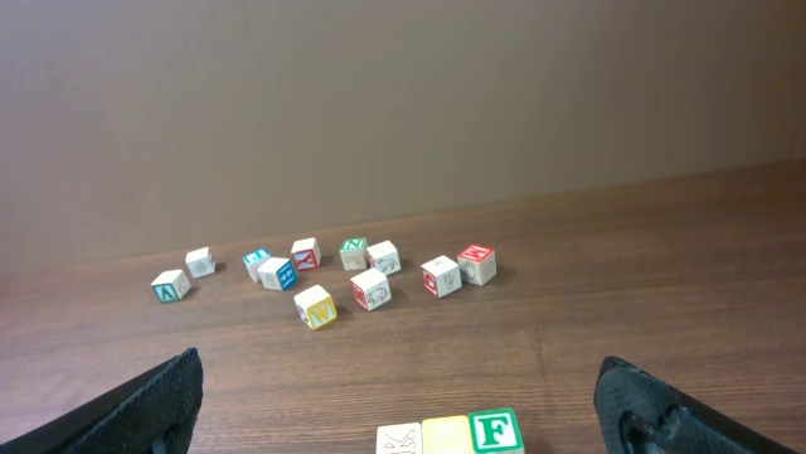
Q1. Would it be accurate to say the pale whitish wooden letter cube at pixel (441,270) is farther from the camera than the green-edged cube at pixel (494,423)?
A1. yes

Q2. If the gripper traveled in a straight line from the camera to each object, which trip would be shorter, the pale whitish wooden letter cube at pixel (441,270) or the yellow cube at pixel (446,430)?
A2. the yellow cube

Q3. After mirroring the image top-to-bottom, which would appear higher, the pale whitish wooden letter cube at pixel (441,270) or the green-edged cube at pixel (494,423)?
A3. the green-edged cube

